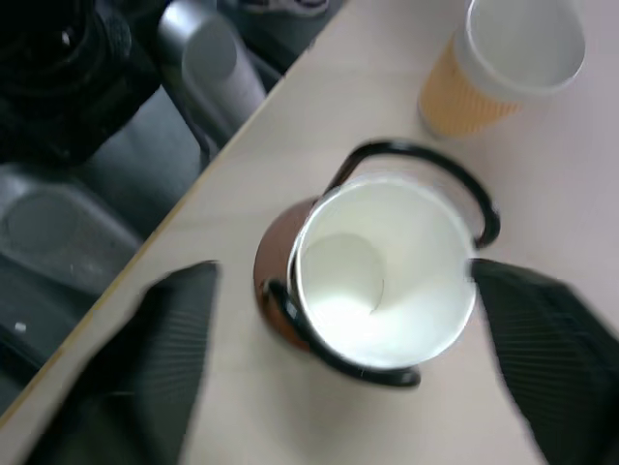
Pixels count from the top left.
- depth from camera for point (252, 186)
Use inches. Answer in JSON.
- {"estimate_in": 10.4}
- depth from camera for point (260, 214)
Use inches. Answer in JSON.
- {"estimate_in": 10.2}
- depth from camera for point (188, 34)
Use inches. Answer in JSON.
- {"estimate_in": 15.0}
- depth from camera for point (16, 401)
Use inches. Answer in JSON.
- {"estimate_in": 9.2}
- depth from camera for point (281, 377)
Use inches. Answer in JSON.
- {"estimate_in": 9.6}
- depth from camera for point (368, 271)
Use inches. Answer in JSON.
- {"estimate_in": 9.5}
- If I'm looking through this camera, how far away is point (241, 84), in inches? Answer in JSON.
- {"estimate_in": 17.6}
